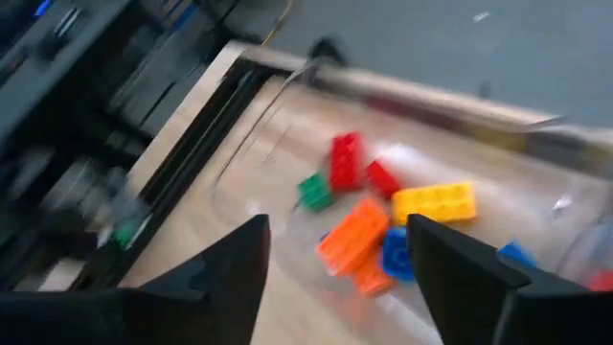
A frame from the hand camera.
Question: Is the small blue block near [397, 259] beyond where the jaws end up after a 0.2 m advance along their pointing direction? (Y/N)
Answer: N.

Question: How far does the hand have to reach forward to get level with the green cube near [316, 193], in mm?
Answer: 213 mm.

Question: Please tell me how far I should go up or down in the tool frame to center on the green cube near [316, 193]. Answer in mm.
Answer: Down 83 mm.

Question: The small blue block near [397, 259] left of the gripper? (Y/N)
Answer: N.

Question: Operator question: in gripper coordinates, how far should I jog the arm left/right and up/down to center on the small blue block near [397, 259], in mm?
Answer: Right 59 mm and down 101 mm.

